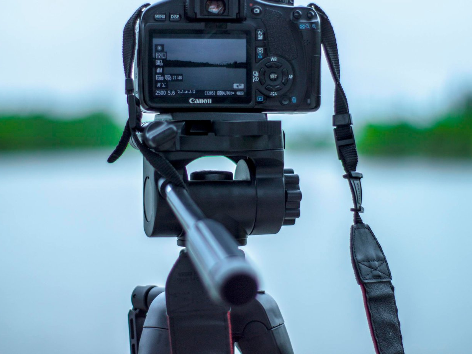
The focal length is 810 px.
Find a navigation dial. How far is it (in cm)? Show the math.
Pixel: (274, 75)
Edge pixels: (274, 55), (276, 95)
Size in pixels = √((276 − 274)² + (95 − 55)²) = 40 px
Actual size ≈ 2.8 cm
Distance = focal length × actual size / size in pixels = 810 × 2.8 / 40 = 56.7 cm
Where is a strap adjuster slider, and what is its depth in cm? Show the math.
Pixel: (355, 190)
Edge pixels: (352, 171), (359, 212)
Size in pixels = √((359 − 352)² + (212 − 171)²) = 42 px
Actual size ≈ 3.0 cm
Distance = focal length × actual size / size in pixels = 810 × 3.0 / 42 = 57.9 cm
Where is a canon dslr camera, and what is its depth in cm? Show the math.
Pixel: (226, 49)
Edge pixels: (138, 44), (318, 55)
Size in pixels = √((318 − 138)² + (55 − 44)²) = 180 px
Actual size ≈ 12.6 cm
Distance = focal length × actual size / size in pixels = 810 × 12.6 / 180 = 56.7 cm
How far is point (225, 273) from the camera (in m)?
0.357
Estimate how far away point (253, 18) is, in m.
0.571
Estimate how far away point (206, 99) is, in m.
0.562
